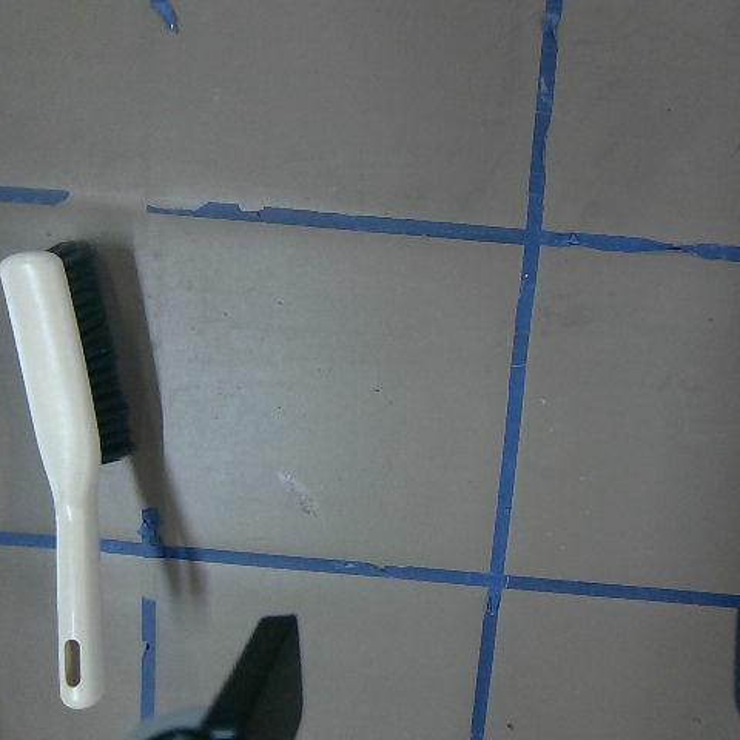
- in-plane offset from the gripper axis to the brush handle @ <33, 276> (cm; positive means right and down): -26.2, -8.3
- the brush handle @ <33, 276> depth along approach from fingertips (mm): 268
